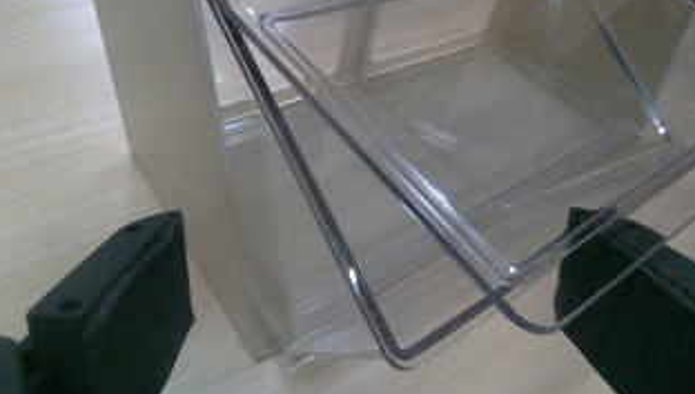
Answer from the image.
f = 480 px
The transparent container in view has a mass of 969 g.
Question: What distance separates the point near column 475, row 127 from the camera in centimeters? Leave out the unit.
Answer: 27.7

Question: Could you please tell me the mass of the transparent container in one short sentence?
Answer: The transparent container has a mass of 969 g.

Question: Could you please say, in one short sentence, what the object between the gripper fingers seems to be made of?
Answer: It seems to be made of clear, rigid plastic.

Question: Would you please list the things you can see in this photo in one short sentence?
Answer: I can see a clear container, two black gripper fingers and a light wood-grain surface.

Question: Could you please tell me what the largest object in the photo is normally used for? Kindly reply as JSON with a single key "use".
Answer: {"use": "holding or storing items"}

